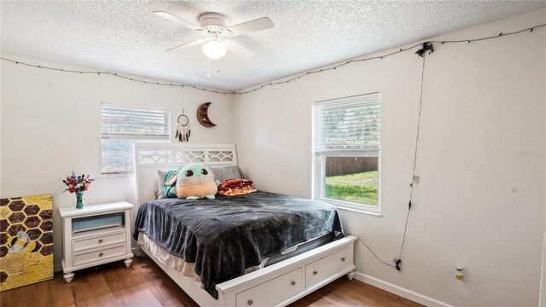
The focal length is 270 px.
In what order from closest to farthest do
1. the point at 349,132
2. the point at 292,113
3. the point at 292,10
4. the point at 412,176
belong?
the point at 292,10, the point at 412,176, the point at 349,132, the point at 292,113

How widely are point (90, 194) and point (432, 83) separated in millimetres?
3847

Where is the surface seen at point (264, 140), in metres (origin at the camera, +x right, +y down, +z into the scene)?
(-0.12, -0.19, 4.05)

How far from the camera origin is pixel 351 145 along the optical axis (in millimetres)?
3039

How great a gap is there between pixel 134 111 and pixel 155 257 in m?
1.92

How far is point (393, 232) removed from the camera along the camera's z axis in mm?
2643

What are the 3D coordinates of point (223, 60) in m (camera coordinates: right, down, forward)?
(-0.56, -1.04, 3.08)

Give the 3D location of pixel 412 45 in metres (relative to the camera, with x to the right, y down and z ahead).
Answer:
(1.28, -0.99, 2.52)

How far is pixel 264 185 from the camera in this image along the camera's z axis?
4.08 m

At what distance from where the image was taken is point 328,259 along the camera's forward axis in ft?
8.68

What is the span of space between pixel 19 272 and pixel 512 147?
14.6 ft

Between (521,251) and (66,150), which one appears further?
(66,150)

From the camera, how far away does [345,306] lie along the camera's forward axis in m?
2.39

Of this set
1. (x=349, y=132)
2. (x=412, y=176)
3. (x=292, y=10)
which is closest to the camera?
(x=292, y=10)

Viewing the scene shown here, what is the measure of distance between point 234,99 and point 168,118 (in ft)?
3.88

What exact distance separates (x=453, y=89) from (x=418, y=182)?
85 cm

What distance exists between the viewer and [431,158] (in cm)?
241

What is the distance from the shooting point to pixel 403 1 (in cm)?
183

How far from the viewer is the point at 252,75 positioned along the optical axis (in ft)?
11.9

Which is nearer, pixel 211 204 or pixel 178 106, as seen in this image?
pixel 211 204

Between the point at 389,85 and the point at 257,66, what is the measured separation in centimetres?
150

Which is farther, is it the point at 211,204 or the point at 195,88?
the point at 195,88

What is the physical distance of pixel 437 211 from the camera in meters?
2.38
